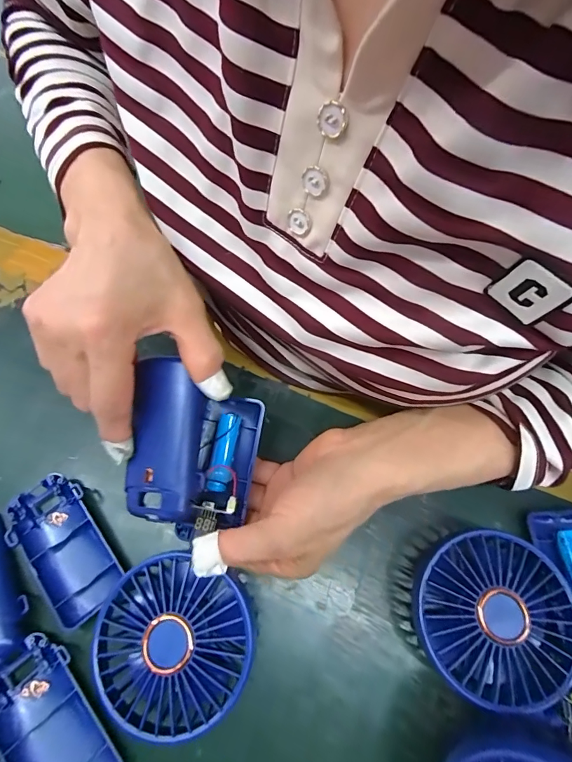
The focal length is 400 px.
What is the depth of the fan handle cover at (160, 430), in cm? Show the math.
Opposite edges: (172, 357), (158, 522)
Real size ~ 9.3 cm
Size in pixels = sqrt((172 - 158)**2 + (522 - 357)**2) = 166 px
Distance from the camera = focal length * real size / size in pixels = 400 * 9.3 / 166 = 22.4 cm
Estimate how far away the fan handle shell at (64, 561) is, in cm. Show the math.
Opposite edges: (23, 492), (99, 610)
Real size ~ 9.2 cm
Size in pixels = sqrt((99 - 23)**2 + (610 - 492)**2) = 140 px
Distance from the camera = focal length * real size / size in pixels = 400 * 9.2 / 140 = 26.3 cm
